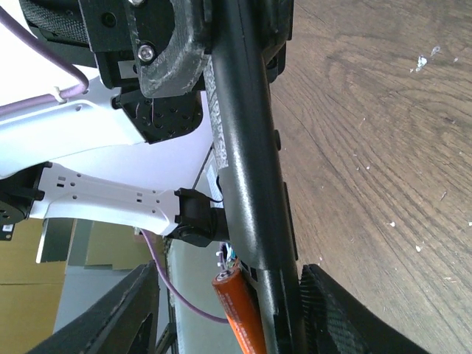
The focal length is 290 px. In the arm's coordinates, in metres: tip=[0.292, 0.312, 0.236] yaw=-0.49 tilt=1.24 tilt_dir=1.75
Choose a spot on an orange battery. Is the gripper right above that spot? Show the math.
Orange battery: pixel (240, 313)
Going straight down, the gripper lands at: (239, 280)
Gap right in the picture ~ 0.006 m
Gap up in the picture ~ -0.009 m
Picture right, in the arm's axes = (cos(yaw), sin(yaw)) = (cos(-0.49), sin(-0.49)) = (0.882, -0.471)
Picture up, in the arm's axes = (-sin(yaw), cos(yaw)) = (0.471, 0.882)
Move = gap right * picture right + gap up * picture up = 0.006 * (0.882, -0.471) + (-0.009) * (0.471, 0.882) = (0.001, -0.011) m
Target = tip + move = (0.292, 0.312) + (0.001, -0.011) = (0.293, 0.301) m
Distance to move = sqrt(0.001**2 + (-0.011)**2) = 0.011 m
Lined up (within 0.02 m)? 0.011 < 0.02, so yes
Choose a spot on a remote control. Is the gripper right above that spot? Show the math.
Remote control: pixel (247, 147)
Going straight down, the gripper lands at: (239, 280)
Gap right in the picture ~ 0.035 m
Gap up in the picture ~ 0.029 m
Picture right, in the arm's axes = (cos(yaw), sin(yaw)) = (cos(-0.49), sin(-0.49)) = (0.882, -0.471)
Picture up, in the arm's axes = (-sin(yaw), cos(yaw)) = (0.471, 0.882)
Move = gap right * picture right + gap up * picture up = 0.035 * (0.882, -0.471) + 0.029 * (0.471, 0.882) = (0.045, 0.009) m
Target = tip + move = (0.292, 0.312) + (0.045, 0.009) = (0.337, 0.321) m
Distance to move = sqrt(0.045**2 + 0.009**2) = 0.046 m
Lined up (within 0.02 m)? 0.046 >= 0.02, so no
